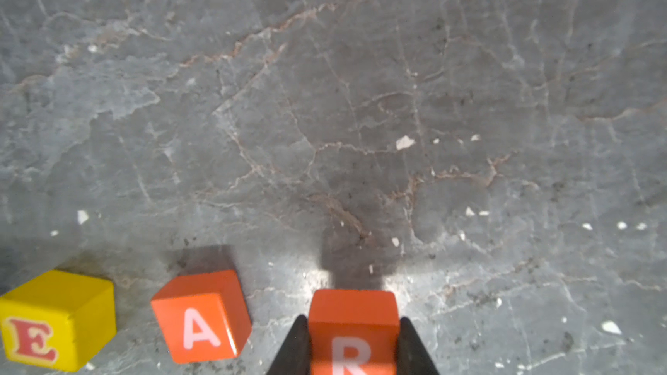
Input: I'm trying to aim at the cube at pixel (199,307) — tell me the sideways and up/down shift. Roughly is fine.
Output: 62 mm left, then 1 mm up
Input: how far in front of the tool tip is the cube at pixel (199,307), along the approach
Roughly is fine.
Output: Approx. 7 mm
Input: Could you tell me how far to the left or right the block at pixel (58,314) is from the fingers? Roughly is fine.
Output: 116 mm left
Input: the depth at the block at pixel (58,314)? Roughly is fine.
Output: Approx. 99 mm
